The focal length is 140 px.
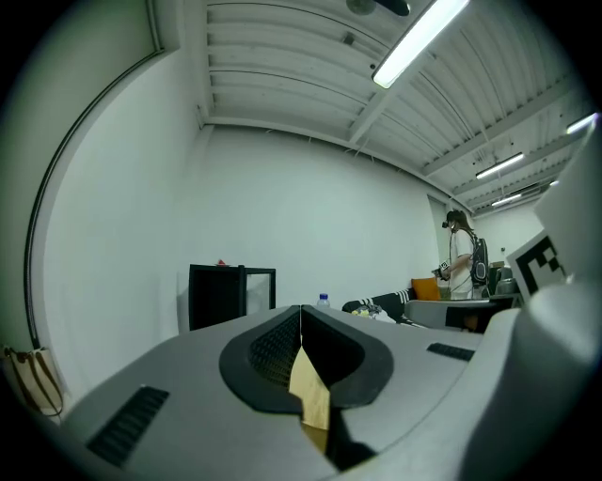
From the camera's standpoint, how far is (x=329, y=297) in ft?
4.582

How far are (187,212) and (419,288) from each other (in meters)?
2.955

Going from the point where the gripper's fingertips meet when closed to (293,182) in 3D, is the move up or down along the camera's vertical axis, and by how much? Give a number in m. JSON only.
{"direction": "up", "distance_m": 0.670}

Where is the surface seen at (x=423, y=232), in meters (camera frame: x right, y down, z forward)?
(2.231, -0.084, 2.099)

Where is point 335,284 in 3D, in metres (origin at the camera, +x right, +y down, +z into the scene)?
(0.371, 0.500, 1.442)

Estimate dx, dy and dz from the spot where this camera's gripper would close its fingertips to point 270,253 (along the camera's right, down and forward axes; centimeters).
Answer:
(-29.1, 9.9, 121.6)

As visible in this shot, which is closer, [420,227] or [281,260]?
[281,260]

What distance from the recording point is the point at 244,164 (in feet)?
4.674

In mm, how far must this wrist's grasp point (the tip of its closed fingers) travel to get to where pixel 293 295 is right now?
1298

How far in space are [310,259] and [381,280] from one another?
0.995 meters

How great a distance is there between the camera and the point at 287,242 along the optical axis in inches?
54.77

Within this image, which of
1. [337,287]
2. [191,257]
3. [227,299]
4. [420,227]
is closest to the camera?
[227,299]

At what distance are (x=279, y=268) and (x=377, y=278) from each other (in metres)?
1.213

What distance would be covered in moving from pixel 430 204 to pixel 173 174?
13.879 ft

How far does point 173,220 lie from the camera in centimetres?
106.5

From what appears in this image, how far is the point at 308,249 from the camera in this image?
1.436 meters

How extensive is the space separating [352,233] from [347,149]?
1.288 meters

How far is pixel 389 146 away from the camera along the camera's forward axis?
185.4cm

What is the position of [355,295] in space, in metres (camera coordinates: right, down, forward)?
(0.616, 0.659, 1.479)

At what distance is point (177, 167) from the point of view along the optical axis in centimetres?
102.0

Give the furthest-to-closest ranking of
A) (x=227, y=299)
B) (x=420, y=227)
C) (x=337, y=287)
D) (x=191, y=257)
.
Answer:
(x=420, y=227) > (x=337, y=287) > (x=191, y=257) > (x=227, y=299)

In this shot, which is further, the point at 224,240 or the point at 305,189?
the point at 305,189

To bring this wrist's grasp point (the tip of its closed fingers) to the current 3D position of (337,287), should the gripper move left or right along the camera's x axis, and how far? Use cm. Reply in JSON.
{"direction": "right", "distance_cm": 38.4}

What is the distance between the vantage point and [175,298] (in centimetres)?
93.9

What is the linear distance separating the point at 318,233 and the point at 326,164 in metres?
0.958

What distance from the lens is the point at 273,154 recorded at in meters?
1.550

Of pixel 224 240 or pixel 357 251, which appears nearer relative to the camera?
pixel 224 240
